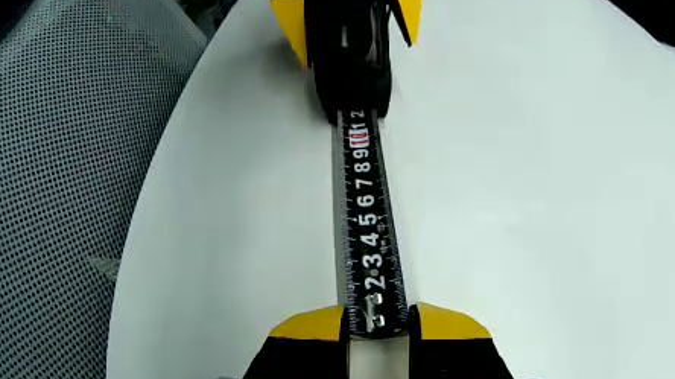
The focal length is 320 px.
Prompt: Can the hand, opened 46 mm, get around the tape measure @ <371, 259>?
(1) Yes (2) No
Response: 1

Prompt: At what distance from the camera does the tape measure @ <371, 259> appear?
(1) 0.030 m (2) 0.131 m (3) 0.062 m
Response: 2

